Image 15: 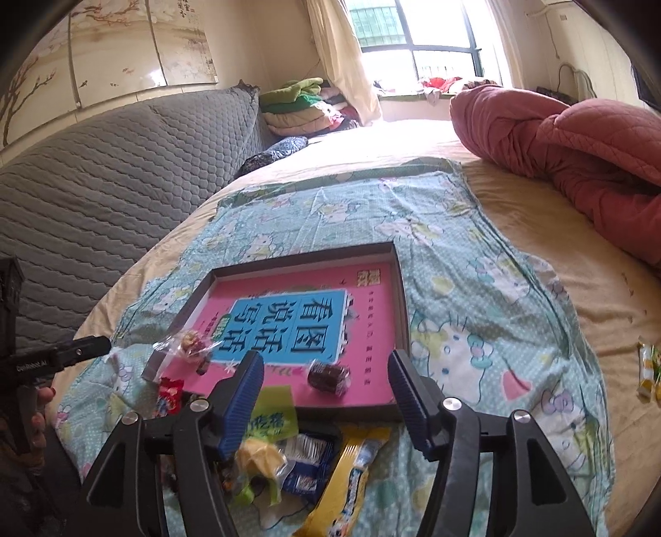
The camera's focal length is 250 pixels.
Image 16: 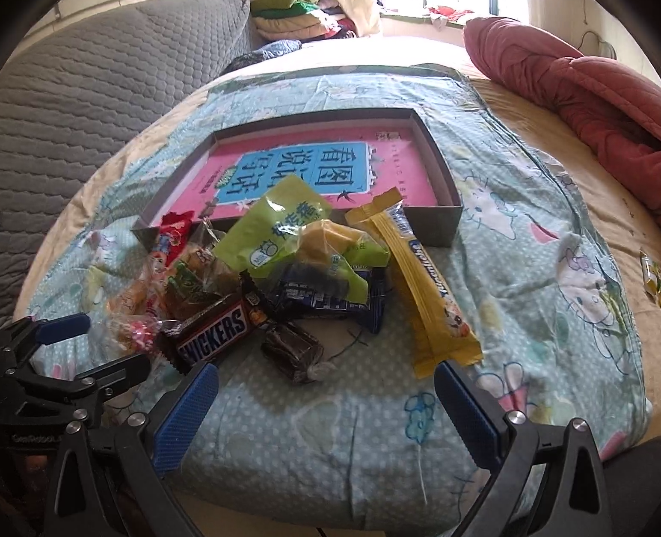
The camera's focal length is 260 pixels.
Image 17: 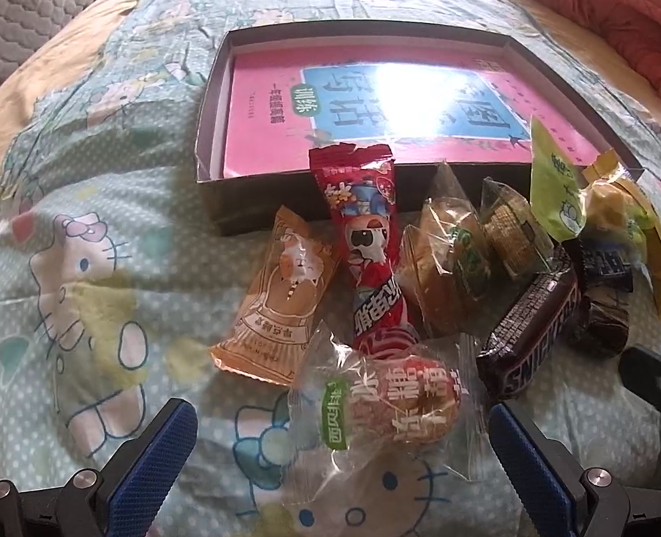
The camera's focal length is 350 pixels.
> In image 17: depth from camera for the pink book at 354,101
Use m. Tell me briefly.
Roughly 0.241 m from the viewpoint.
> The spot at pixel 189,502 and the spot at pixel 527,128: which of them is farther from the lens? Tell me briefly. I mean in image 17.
The spot at pixel 527,128 is the farther one.
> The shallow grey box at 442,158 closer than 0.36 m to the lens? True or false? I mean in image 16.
true
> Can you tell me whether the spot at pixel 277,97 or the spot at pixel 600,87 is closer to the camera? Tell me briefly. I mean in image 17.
The spot at pixel 277,97, it seems.
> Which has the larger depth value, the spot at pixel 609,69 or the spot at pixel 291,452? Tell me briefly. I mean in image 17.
The spot at pixel 609,69 is the farther one.
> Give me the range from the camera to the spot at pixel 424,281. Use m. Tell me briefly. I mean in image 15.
I'd estimate 0.299 m.
